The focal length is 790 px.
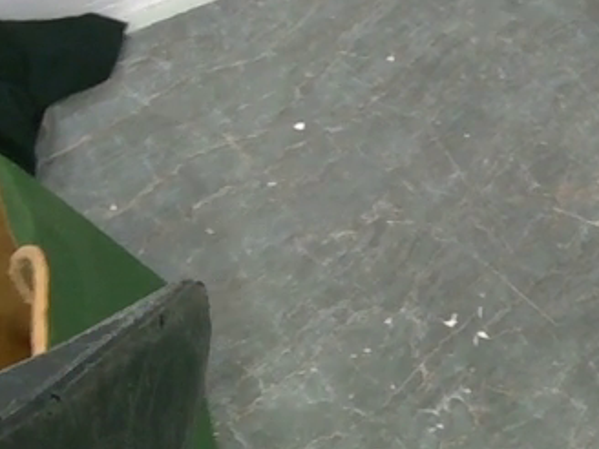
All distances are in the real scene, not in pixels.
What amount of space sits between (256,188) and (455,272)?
0.17 meters

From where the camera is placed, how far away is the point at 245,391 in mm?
581

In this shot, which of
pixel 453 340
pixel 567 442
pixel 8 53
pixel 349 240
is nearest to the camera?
pixel 567 442

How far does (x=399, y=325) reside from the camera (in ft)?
1.91

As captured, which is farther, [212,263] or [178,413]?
[212,263]

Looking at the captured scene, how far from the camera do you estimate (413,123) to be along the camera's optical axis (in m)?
0.64

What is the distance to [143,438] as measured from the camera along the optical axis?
12.3 cm

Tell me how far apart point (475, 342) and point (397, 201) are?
0.415 ft

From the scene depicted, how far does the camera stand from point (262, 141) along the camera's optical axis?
2.146ft

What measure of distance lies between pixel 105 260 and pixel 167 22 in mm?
327

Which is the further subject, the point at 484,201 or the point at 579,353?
the point at 484,201

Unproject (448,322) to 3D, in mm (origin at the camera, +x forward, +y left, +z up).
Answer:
(577, -111, -72)

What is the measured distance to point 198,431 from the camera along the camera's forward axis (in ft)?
1.78

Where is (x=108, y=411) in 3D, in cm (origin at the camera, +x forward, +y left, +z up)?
(11.1, 2.4, -2.5)

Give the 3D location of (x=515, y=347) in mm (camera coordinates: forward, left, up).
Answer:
(563, -158, -90)

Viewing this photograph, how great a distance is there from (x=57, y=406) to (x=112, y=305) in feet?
1.11

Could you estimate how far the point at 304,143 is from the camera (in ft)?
2.13

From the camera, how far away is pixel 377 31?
67.8 centimetres

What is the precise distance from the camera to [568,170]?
60.6 centimetres

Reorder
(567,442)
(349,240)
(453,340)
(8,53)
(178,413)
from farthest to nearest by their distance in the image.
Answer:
(8,53) → (349,240) → (453,340) → (567,442) → (178,413)

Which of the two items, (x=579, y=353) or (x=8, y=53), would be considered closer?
(x=579, y=353)

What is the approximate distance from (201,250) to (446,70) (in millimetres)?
249

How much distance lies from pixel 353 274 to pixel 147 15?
0.30 metres
